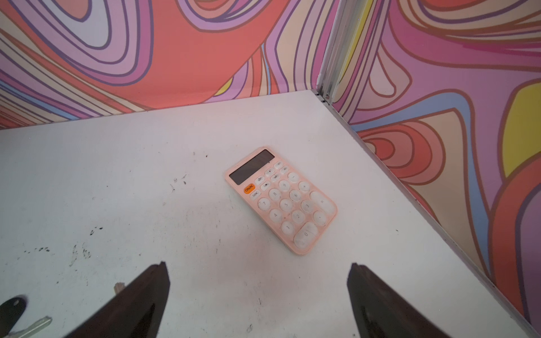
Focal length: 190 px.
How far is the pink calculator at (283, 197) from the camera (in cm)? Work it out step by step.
Actual span ≈ 14.6 cm
Opposite edges: (244, 158), (321, 235)
Apparent span = √((321 - 244)² + (235 - 158)²) = 109 px
Depth = focal length × actual span / apparent span = 190 × 14.6 / 109 = 25.4 cm
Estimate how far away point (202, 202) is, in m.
0.26
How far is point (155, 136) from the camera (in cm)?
33.2
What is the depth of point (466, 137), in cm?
24.3
